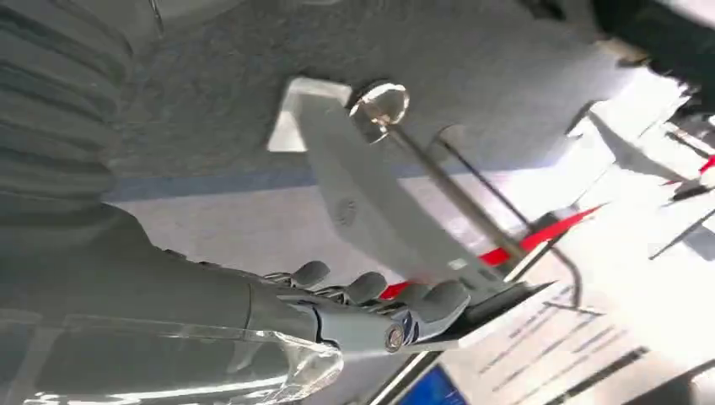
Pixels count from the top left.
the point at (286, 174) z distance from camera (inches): 67.1
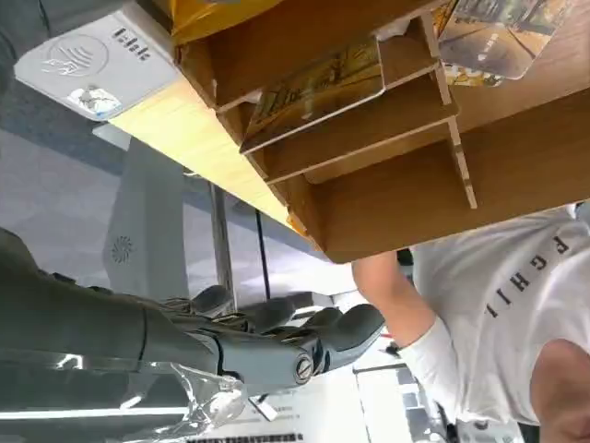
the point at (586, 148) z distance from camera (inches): 9.0
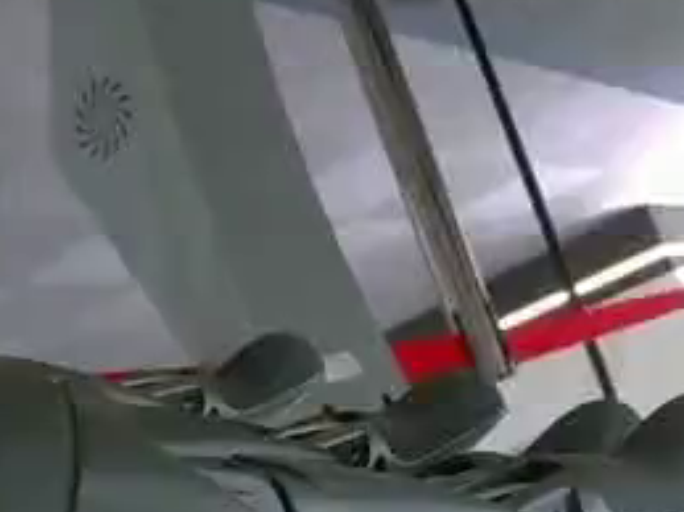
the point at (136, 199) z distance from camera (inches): 50.6
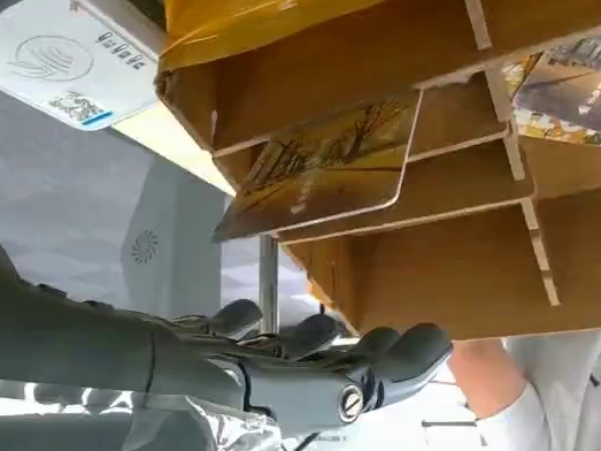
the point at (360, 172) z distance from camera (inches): 4.9
